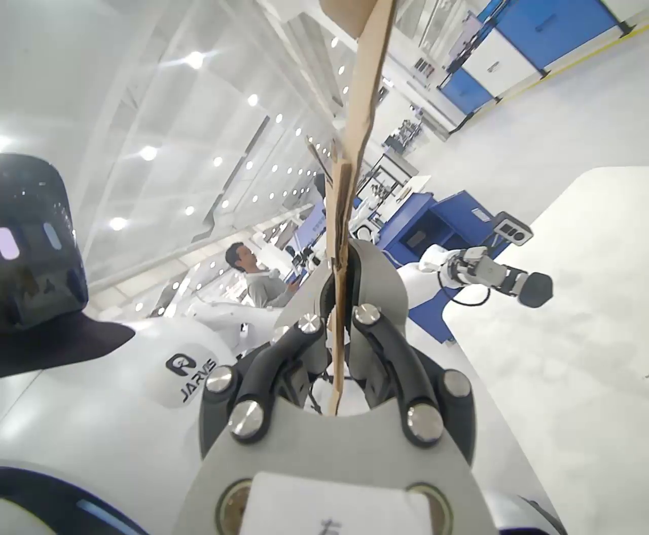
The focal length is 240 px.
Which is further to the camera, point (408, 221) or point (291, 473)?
point (408, 221)

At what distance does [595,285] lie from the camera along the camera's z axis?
0.450 m

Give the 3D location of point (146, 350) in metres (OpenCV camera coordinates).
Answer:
(-0.241, 0.123, 0.285)

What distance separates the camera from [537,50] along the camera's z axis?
3.117 m

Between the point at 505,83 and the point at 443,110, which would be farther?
the point at 443,110

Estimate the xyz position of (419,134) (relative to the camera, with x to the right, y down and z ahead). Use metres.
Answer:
(1.931, -2.810, 5.699)

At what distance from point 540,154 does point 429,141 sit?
3739 mm

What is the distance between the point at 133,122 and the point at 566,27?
551.5 cm

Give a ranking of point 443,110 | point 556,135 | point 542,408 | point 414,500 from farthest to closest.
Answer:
point 443,110 → point 556,135 → point 542,408 → point 414,500

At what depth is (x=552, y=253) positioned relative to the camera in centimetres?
58.7

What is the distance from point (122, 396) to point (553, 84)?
477.5cm

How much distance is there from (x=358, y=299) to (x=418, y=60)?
6.056m

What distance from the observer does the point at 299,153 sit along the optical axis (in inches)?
245.70

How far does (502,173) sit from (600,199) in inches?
97.36

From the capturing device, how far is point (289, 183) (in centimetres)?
629.9

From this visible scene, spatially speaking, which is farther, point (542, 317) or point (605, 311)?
point (542, 317)

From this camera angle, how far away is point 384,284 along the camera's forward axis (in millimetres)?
101

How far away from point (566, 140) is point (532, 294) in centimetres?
261.6

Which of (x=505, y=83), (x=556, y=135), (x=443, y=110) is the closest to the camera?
(x=556, y=135)

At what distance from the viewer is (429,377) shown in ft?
0.246

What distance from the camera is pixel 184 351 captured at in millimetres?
309

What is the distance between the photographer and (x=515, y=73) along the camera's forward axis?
3.631 meters

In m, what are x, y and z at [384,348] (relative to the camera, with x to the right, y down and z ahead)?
(0.015, 0.030, 0.077)
